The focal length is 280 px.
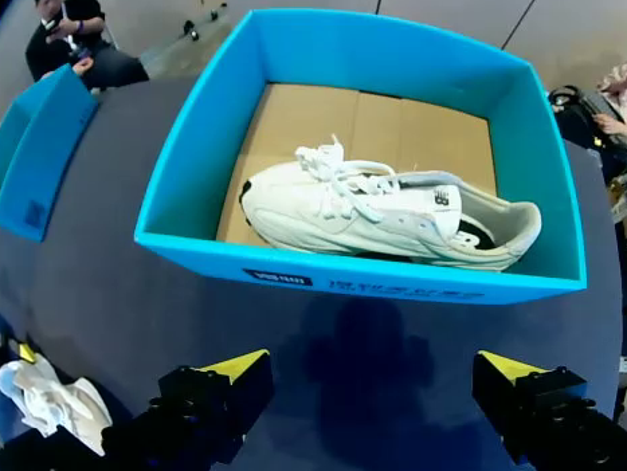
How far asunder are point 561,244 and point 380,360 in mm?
226

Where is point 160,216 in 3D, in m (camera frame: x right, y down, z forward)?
(-0.126, -0.017, 0.207)

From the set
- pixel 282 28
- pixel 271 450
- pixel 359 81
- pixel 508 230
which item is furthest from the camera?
pixel 359 81

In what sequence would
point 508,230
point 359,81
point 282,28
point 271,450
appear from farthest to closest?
point 359,81
point 282,28
point 271,450
point 508,230

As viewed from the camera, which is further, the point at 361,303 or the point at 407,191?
the point at 361,303

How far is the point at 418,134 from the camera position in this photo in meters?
0.357

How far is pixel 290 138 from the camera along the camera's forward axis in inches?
14.14

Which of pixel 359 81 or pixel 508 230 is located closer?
pixel 508 230

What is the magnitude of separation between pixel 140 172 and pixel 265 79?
0.231 meters

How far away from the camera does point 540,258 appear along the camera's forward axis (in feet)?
0.734

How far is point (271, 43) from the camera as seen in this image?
1.040ft

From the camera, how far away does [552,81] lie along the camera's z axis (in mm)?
1221

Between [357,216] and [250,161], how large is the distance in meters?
0.189

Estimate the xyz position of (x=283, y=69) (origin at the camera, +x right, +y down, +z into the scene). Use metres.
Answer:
(-0.055, -0.240, 0.361)

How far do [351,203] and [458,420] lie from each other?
27.9 centimetres

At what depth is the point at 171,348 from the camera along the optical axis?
0.292m

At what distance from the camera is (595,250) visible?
298mm

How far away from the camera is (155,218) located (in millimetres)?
199

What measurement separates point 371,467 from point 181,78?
0.659m

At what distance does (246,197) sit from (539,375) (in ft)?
0.880

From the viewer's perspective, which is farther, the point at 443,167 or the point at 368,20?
the point at 443,167

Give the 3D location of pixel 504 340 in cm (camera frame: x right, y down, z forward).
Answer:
(23.0, 13.0, 27.3)

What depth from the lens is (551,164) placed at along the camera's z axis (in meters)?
0.214
